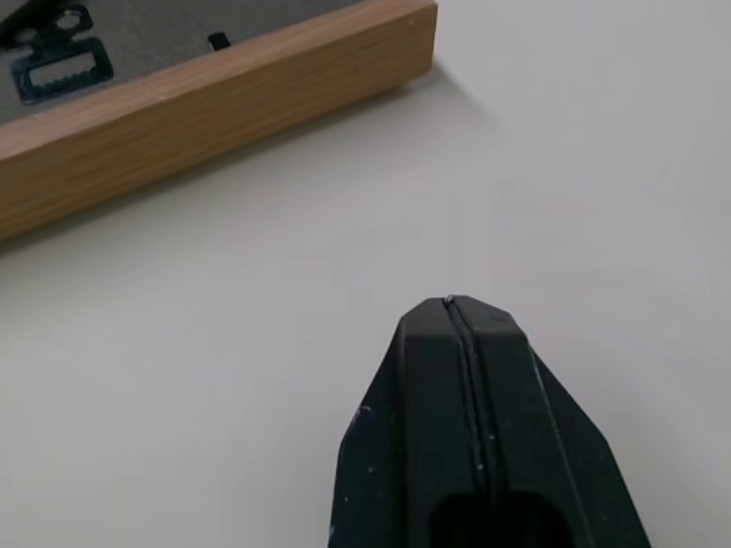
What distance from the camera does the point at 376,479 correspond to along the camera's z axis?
0.199ft

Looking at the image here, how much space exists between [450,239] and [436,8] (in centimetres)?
6.0

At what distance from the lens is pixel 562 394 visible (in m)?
0.07

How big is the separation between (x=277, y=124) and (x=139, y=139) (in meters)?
0.03

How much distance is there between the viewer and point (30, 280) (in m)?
0.14

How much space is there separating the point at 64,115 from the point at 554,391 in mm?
117

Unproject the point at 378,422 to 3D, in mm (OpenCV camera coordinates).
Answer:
(2, 17, 68)

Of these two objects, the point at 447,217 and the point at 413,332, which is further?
the point at 447,217

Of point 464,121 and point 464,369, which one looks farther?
point 464,121

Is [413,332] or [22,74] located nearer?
[413,332]

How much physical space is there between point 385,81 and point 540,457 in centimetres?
12.1

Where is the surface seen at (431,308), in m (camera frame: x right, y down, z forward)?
(0.010, 0.005, 0.086)

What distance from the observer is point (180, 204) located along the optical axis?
0.15 metres

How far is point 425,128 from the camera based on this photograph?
0.16 metres

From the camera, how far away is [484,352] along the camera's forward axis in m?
0.07

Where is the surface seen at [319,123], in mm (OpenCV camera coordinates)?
(-13, -41, 159)

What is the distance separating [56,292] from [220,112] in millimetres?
56

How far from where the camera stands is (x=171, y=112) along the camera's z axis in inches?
5.25

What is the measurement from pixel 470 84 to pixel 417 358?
117 mm

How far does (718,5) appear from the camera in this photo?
0.19 metres

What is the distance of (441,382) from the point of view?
67 mm
